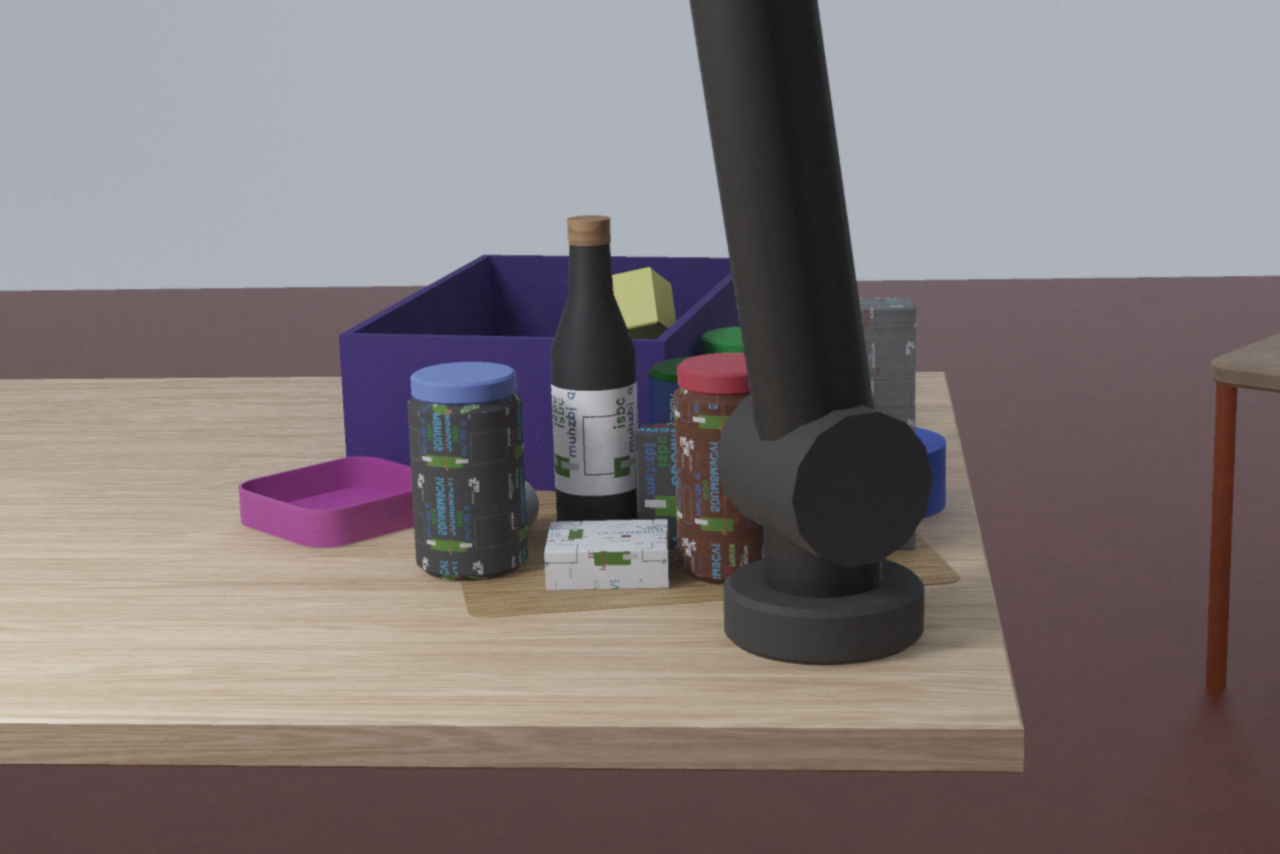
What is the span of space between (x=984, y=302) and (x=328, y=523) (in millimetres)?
4435

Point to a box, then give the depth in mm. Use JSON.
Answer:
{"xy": [607, 555], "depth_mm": 1469}

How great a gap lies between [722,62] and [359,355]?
563 mm

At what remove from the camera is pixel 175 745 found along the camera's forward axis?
4.164ft

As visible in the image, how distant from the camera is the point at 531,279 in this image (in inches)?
81.61

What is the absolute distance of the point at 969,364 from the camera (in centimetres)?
512.0

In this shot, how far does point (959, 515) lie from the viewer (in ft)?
5.337

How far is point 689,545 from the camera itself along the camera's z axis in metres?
1.480

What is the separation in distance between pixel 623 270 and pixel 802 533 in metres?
0.786

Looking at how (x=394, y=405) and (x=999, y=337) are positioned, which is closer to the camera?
(x=394, y=405)

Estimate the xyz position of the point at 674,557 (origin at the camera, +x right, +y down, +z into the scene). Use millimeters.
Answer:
(24, 91, 1541)

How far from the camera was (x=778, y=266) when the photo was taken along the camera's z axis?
1283mm

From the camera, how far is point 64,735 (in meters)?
1.274

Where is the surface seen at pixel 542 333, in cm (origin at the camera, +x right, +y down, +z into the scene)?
(-9.2, -8.8, 208.3)

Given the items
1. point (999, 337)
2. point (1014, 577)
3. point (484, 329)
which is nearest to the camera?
point (484, 329)

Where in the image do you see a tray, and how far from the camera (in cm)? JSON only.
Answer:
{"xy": [328, 494], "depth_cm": 171.5}

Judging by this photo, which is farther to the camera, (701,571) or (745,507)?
(701,571)

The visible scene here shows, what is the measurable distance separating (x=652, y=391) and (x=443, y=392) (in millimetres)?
204

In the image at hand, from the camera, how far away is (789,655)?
1325 millimetres
